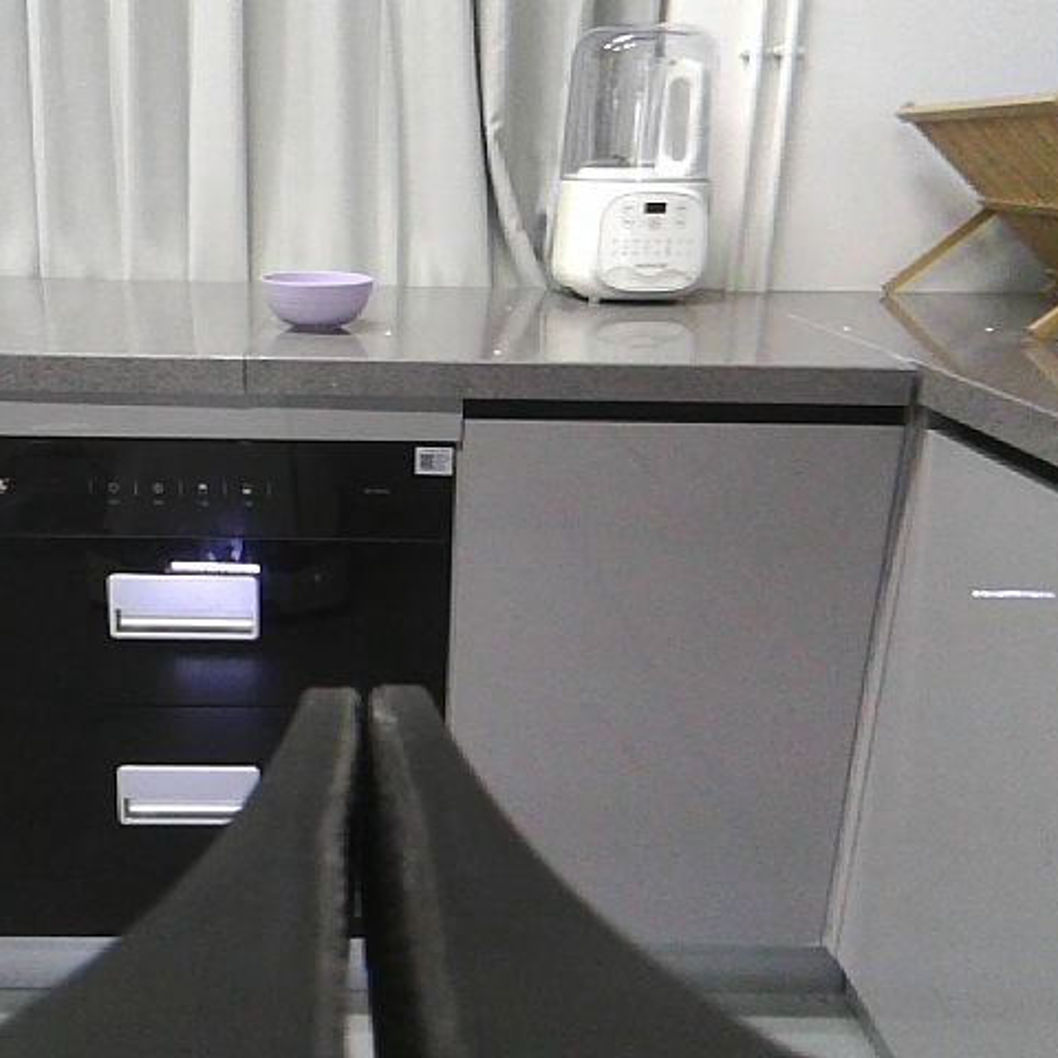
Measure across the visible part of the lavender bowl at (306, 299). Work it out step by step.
True span: about 11.4 cm
Opposite edges: (267, 299), (366, 299)
Span in pixels = 366 - 267 = 99 px
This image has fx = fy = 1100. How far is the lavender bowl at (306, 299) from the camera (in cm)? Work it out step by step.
Distance from the camera = focal length * true span / span in pixels = 1100 * 11.4 / 99 = 126.7 cm
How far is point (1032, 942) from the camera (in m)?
0.939
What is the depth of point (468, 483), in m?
1.180
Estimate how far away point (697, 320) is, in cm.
142.3
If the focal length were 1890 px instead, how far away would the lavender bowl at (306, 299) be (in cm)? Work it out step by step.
Distance from the camera = focal length * true span / span in pixels = 1890 * 11.4 / 99 = 217.6 cm
